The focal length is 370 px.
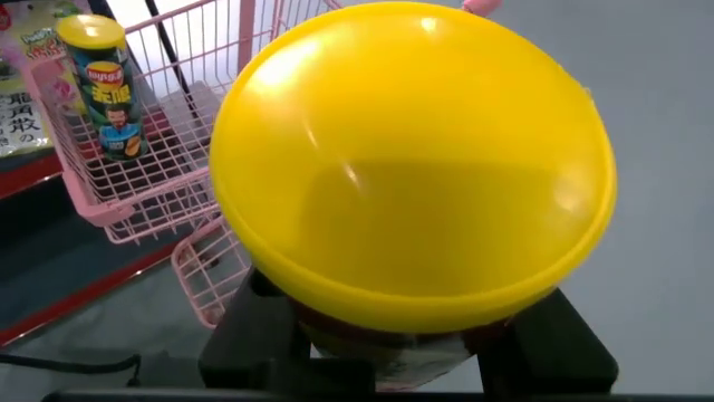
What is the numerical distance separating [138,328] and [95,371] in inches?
5.10

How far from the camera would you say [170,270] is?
3.456 feet

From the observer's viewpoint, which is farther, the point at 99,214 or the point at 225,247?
the point at 225,247

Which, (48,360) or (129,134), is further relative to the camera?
(48,360)

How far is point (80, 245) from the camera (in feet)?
3.159

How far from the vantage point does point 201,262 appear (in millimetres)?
1031

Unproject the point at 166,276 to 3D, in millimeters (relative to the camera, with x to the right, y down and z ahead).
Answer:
(-538, 210, 1047)

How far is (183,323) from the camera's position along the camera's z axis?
3.315ft

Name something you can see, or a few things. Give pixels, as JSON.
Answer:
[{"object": "yellow-lidded chip can", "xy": [413, 168]}]

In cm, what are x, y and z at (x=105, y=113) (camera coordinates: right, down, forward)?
(-34.3, -12.3, 50.1)

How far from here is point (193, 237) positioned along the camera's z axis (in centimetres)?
102.0

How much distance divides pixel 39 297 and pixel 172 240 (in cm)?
32.4

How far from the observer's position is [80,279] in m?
0.931

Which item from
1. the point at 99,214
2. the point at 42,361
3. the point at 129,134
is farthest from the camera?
the point at 42,361

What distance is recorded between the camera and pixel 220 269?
1045mm

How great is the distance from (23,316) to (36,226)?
0.233 m

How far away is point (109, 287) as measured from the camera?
0.991 meters

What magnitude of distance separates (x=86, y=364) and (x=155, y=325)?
175 millimetres
